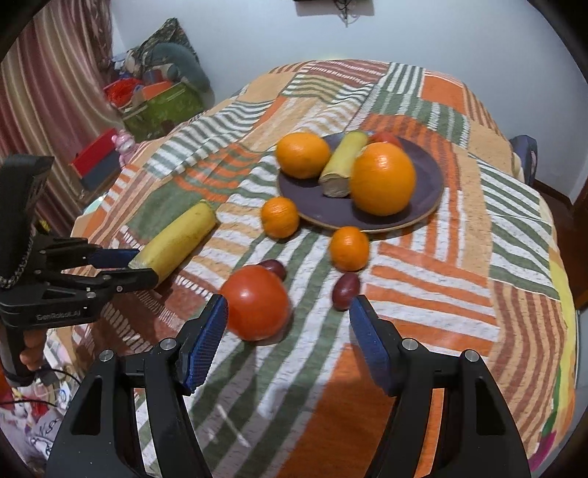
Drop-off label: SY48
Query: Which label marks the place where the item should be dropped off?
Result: SY48
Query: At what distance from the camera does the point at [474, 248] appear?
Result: 159 millimetres
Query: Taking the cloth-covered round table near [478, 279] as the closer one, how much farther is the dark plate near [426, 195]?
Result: 48 millimetres
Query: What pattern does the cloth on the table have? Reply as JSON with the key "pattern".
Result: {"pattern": "striped"}
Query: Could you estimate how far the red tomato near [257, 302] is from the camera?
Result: 130 millimetres
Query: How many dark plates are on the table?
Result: There is one dark plate on the table.
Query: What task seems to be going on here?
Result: Robot grippers handling fruit and vegetables
